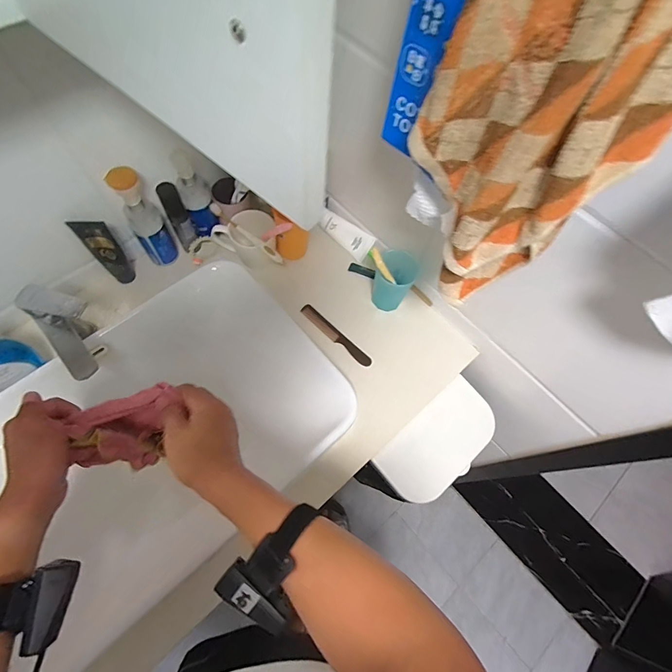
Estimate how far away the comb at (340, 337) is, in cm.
71.9
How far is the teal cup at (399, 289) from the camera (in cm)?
72.1
